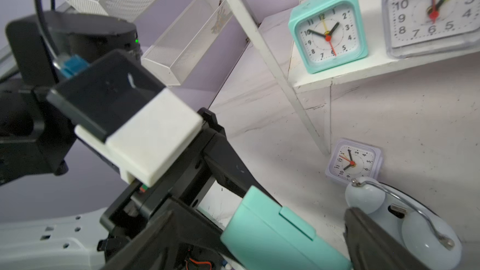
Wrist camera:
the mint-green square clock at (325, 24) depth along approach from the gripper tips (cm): 12.0
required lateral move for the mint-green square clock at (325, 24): right
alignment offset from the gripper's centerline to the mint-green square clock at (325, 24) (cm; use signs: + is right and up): [5.8, 8.1]
